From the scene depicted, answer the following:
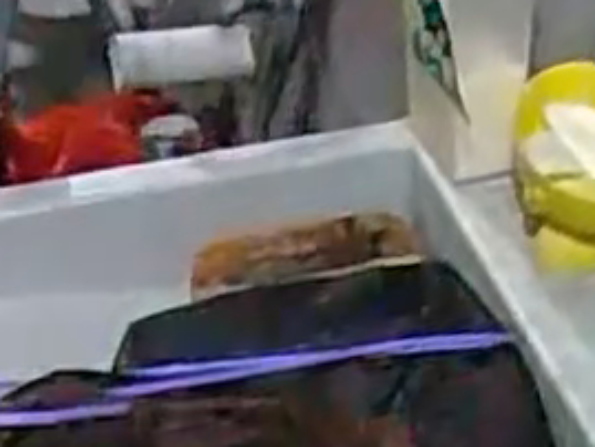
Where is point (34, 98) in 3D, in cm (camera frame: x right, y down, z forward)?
(-39.3, -18.8, 218.1)

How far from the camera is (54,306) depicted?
74.8 centimetres

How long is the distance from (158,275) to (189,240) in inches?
1.01

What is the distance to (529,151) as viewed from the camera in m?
0.641

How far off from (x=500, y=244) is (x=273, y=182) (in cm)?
13.4

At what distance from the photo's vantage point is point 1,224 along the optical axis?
72.1 centimetres

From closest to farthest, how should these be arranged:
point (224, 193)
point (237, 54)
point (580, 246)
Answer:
point (580, 246) → point (224, 193) → point (237, 54)

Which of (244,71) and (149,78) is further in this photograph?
(149,78)

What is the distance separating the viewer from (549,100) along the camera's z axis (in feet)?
2.239

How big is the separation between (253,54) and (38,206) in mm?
934

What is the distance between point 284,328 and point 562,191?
151mm

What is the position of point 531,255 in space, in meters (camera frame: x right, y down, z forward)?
(0.106, 0.015, 0.643)

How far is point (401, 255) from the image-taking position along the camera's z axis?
0.670 meters

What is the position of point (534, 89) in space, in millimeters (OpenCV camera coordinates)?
(114, -64, 683)

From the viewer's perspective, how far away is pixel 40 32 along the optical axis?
207.2 cm

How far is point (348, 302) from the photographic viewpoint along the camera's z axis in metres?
0.662

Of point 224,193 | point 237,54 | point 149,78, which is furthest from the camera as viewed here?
point 149,78

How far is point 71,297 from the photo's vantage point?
747 millimetres

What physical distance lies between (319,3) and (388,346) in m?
0.846

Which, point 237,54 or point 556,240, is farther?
point 237,54

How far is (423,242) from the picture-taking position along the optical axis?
666 mm

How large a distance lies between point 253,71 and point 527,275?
3.533 feet

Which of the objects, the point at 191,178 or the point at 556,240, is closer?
the point at 556,240
